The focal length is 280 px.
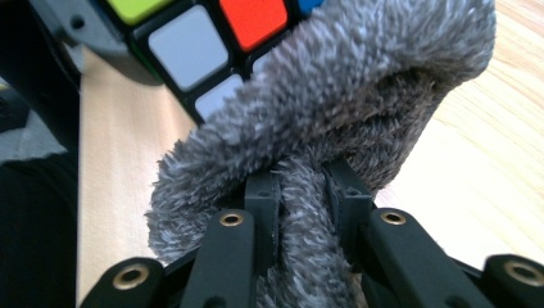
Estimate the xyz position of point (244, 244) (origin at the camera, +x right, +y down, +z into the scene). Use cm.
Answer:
(-0.6, 2.0, 6.1)

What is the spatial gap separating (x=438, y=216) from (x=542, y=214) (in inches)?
2.32

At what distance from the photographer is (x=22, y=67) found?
33.7 centimetres

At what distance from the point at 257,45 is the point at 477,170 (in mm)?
166

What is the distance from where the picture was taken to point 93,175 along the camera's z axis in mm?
193

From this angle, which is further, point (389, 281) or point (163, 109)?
point (163, 109)

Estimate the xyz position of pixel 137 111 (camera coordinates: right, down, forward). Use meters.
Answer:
(-0.109, -0.036, 0.227)

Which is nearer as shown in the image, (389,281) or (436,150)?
(389,281)

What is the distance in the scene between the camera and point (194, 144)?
0.077 meters

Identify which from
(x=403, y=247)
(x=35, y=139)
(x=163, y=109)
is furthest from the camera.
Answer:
(x=35, y=139)

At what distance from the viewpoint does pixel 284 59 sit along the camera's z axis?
0.073 m

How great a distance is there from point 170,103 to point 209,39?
14.2cm

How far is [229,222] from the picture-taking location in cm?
7.0

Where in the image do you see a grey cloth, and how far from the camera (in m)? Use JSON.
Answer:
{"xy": [334, 121], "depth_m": 0.082}

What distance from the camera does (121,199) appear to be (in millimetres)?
181

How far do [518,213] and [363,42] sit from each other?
0.541ft

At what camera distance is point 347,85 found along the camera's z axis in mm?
74

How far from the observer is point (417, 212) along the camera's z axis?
0.544 ft
